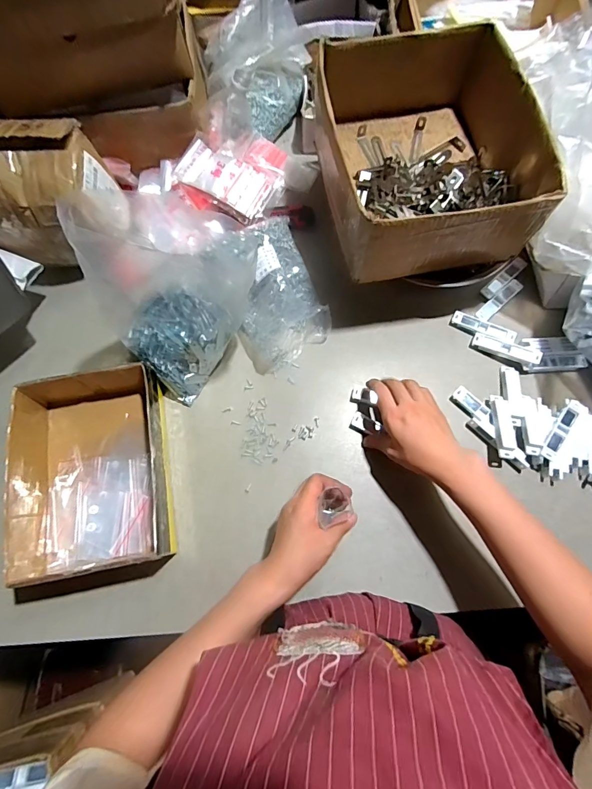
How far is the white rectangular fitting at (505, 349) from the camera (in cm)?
58.4
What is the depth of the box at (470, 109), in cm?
53.7
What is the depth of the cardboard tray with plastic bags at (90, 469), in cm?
50.8
